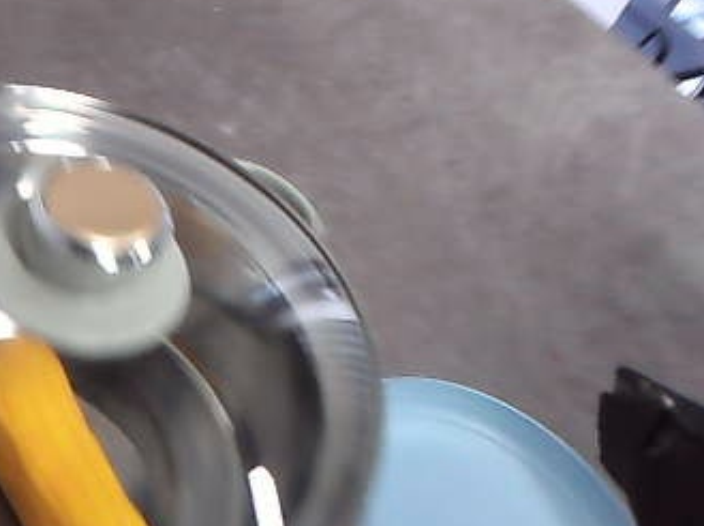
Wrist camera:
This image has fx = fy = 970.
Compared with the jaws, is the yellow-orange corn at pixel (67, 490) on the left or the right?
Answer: left
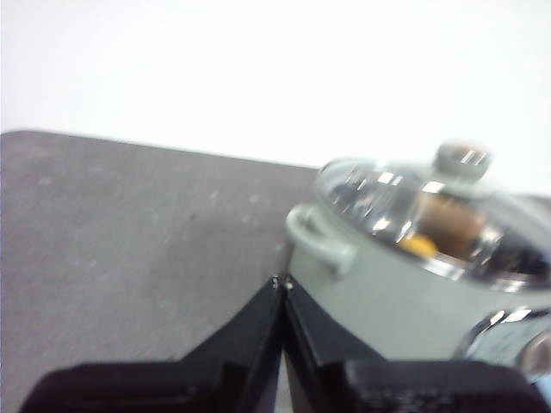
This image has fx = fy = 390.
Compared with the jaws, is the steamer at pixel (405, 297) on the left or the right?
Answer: right
